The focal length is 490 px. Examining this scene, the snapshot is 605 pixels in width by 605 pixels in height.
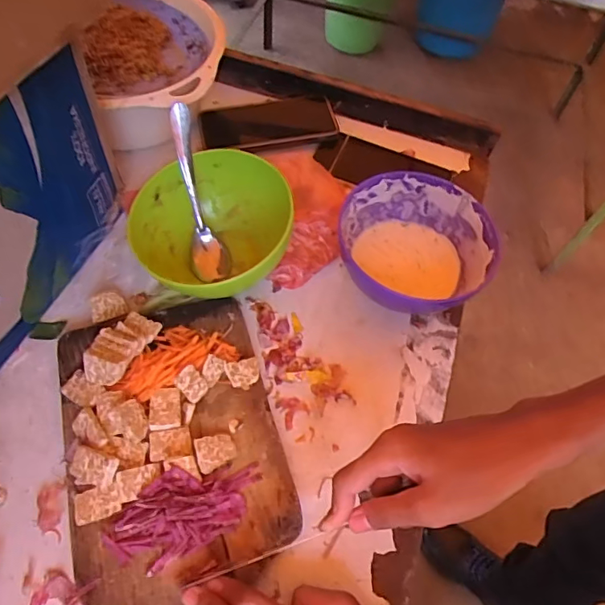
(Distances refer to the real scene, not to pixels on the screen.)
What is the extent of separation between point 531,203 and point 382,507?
1468mm

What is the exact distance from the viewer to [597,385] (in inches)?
12.45

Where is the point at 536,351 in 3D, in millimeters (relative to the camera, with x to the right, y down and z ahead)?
(620, 131, 1312)

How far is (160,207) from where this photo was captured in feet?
1.625

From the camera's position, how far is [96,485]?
0.377 m

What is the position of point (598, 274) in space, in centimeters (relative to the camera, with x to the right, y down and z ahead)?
(89.9, -8.4, 150.4)

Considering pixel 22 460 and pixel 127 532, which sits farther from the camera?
pixel 22 460

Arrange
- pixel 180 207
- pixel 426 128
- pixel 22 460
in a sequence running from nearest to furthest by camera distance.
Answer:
1. pixel 22 460
2. pixel 180 207
3. pixel 426 128

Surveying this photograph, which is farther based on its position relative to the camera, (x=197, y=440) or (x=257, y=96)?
(x=257, y=96)

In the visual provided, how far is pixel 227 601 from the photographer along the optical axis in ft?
1.109

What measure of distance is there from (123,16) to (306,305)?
0.427 metres

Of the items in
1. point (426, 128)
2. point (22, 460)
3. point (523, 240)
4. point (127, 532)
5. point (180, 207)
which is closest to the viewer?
point (127, 532)

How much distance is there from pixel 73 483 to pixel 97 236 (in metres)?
0.240

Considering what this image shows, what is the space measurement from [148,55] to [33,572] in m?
0.541

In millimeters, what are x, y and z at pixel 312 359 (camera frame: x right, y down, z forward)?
(9, 53, 462)

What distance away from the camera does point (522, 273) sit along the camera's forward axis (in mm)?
1444

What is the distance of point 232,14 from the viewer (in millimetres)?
2099

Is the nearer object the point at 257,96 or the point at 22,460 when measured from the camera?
the point at 22,460

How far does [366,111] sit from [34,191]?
16.12 inches

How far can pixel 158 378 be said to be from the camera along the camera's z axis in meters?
0.420

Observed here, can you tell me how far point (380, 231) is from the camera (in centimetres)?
52.2

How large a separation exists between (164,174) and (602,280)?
1.449 meters

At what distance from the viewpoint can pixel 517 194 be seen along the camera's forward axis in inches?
62.77
